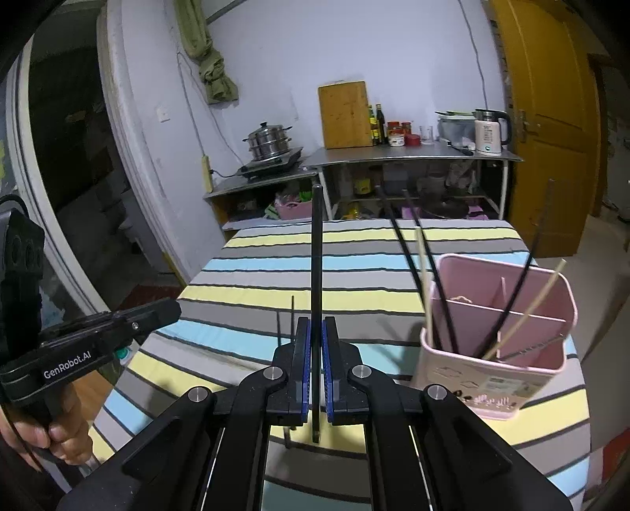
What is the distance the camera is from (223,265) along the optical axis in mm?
565

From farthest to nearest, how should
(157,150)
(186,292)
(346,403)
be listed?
(157,150) → (186,292) → (346,403)

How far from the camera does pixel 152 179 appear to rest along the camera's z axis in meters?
1.043

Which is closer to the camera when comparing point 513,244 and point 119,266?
point 513,244

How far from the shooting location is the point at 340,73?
3.865 feet

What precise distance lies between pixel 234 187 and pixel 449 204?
123.5cm

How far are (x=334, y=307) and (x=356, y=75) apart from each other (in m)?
1.494

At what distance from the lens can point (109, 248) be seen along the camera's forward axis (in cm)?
249.9

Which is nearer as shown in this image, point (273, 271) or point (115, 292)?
point (273, 271)

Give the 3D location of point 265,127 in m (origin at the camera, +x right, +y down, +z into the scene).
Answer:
(-0.280, -0.800, 1.245)

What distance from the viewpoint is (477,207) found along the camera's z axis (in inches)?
47.97

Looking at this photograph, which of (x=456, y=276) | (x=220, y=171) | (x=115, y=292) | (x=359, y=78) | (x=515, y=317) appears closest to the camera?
(x=515, y=317)

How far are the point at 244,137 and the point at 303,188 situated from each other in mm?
748

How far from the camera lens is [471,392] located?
0.172 m

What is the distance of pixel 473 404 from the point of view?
181mm

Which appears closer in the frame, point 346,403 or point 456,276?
point 346,403

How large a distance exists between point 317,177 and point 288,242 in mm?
730

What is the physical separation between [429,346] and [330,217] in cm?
120.7

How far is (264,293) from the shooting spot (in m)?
0.448

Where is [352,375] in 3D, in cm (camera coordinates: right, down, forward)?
(1.4, 3.9, 7.7)

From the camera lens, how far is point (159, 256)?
1.769m

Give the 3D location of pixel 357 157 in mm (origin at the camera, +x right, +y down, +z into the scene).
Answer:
(226, -537, 1133)

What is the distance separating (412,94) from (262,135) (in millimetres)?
971
